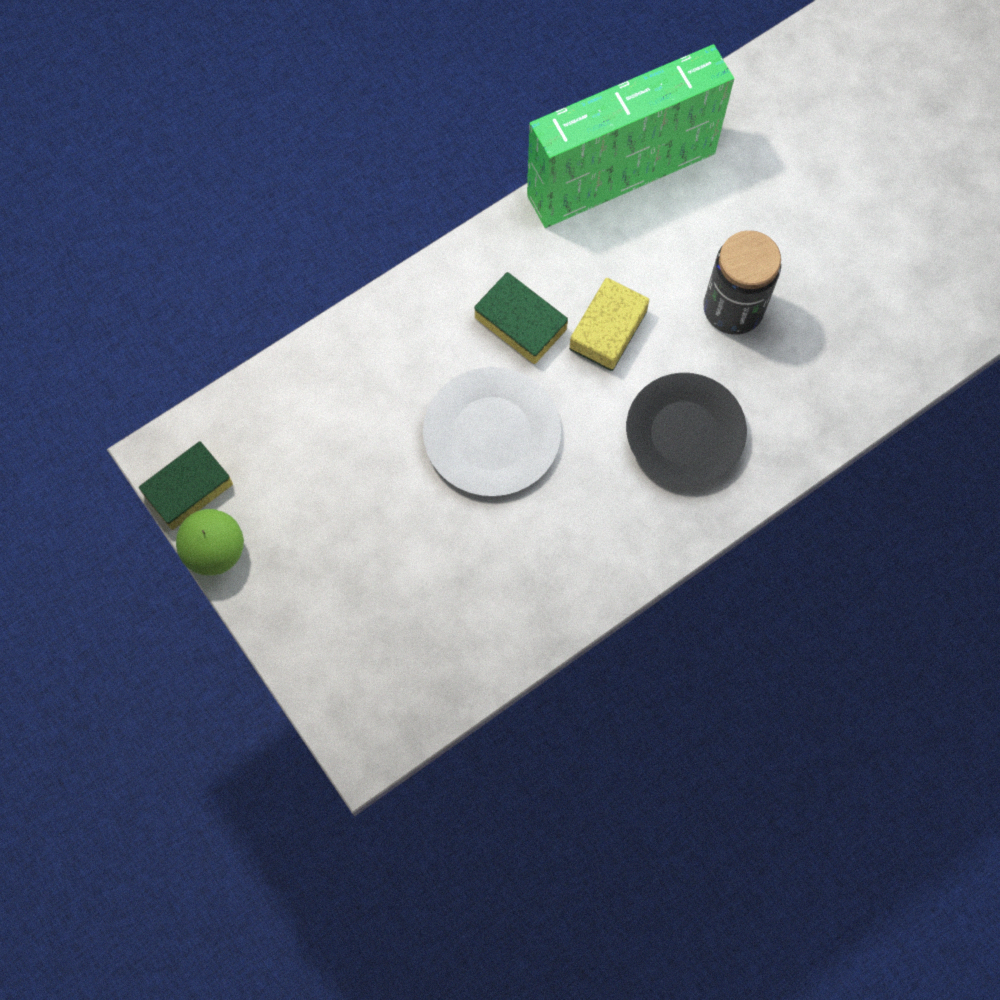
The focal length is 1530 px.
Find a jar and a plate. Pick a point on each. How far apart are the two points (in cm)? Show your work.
Jar: at (742, 282), depth ≈ 189.9 cm
Plate: at (492, 431), depth ≈ 199.0 cm
Offset across the image ≈ 35.9 cm
Depth offset = 199.0 − 189.9 = 9.1 cm
Straight-line distance = √(offset across the image² + depth offset²) = √(35.9² + 9.1²) = 37.0 cm
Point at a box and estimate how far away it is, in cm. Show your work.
Position in the image: (627, 136)
Edge pixels: (528, 179), (730, 91)
Span in pixels = √((730 − 528)² + (179 − 91)²) = 220 px
True span ≈ 28.2 cm
Distance from the camera = focal length × true span ÷ span in pixels = 1530 × 28.2 ÷ 220 = 196.1 cm
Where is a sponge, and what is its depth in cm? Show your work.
Position in the image: (521, 317)
Edge pixels: (488, 292), (554, 343)
Span in pixels = √((554 − 488)² + (343 − 292)²) = 83 px
True span ≈ 11.3 cm
Distance from the camera = focal length × true span ÷ span in pixels = 1530 × 11.3 ÷ 83 = 208.3 cm
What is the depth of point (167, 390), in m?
2.942
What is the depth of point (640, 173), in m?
2.069
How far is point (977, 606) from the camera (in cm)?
281.2
